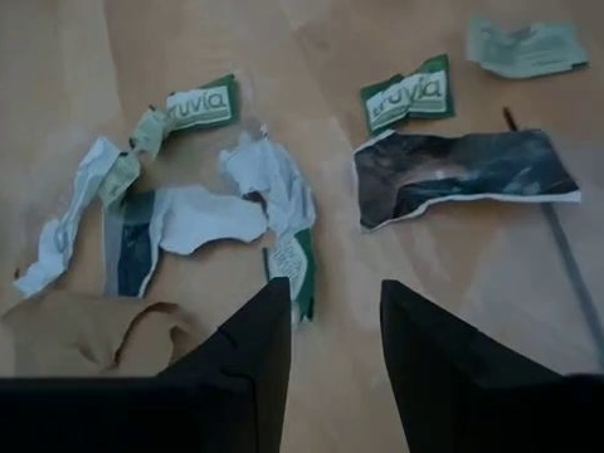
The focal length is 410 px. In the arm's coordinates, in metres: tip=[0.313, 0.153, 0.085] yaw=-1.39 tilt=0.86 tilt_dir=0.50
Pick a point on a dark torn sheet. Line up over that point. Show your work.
Dark torn sheet: at (459, 176)
Spot straight below the gripper: (383, 348)
Gap right in the image ≈ 0.044 m
Gap up in the image ≈ 0.076 m
Image right, in the arm's axes = (cos(yaw), sin(yaw)) = (cos(-1.39), sin(-1.39)) = (0.180, -0.984)
Image up, in the arm's axes = (-sin(yaw), cos(yaw)) = (0.984, 0.180)
Move = gap right * image right + gap up * image up = 0.044 * (0.180, -0.984) + 0.076 * (0.984, 0.180) = (0.083, -0.030) m
New position = tip + move = (0.313, 0.153) + (0.083, -0.030) = (0.396, 0.123) m
Length of the move = sqrt(0.083^2 + (-0.030)^2) = 0.088 m
Lined up already (within 0.02 m)? 0.088 >= 0.02, so no
